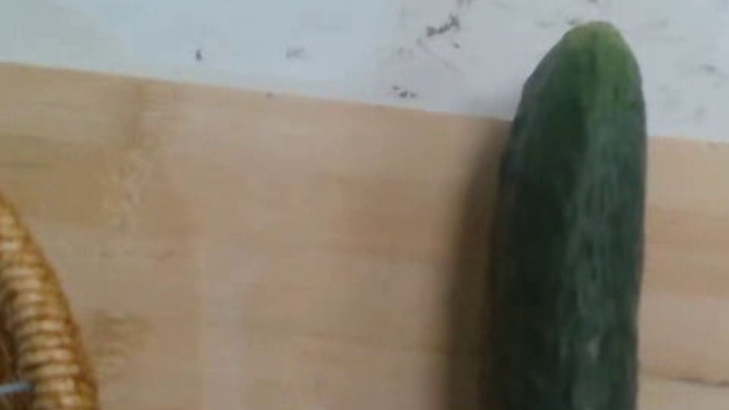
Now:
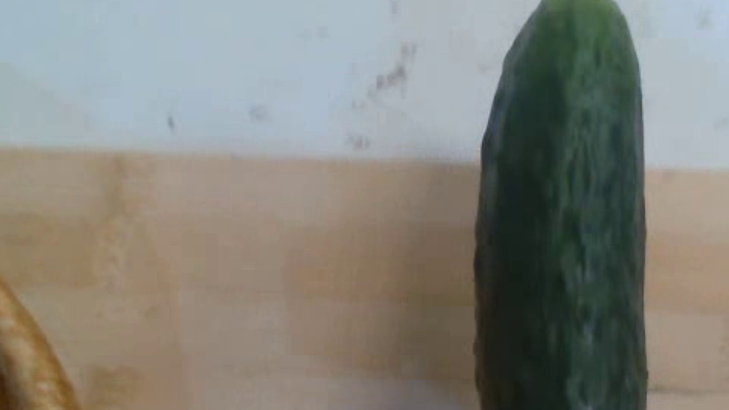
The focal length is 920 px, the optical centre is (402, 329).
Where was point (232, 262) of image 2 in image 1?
[258, 210]
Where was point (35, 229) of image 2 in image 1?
[42, 155]
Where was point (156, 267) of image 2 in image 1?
[173, 208]
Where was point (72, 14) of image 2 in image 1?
out of view
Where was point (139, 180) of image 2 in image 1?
[161, 110]
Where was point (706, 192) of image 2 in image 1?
out of view
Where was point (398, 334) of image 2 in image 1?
[437, 303]
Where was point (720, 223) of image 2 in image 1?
out of view
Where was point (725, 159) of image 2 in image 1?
out of view
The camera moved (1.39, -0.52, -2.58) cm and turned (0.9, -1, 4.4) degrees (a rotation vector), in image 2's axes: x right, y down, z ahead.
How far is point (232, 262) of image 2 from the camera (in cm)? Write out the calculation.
In image 1: (258, 210)
Lens distortion: small
Corrected for the turn = (258, 210) rotated by (-0.9, 1, -4.4) degrees = (267, 236)
Parallax in x = 267 - 232 = 35 px
Pixels from centre = 267 - 402 = -135 px
Depth = (focal length * move right - pixels from centre * move ahead) / parallax = (920 * 1.39 - (-135) * (-2.58)) / 35 = (1278.8 - 348.3) / 35 = 930.5 / 35 = 26.6 cm
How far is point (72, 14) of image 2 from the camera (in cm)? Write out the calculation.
In image 1: out of view, so can't triangulate
Depth by eye ~ 29.8 cm
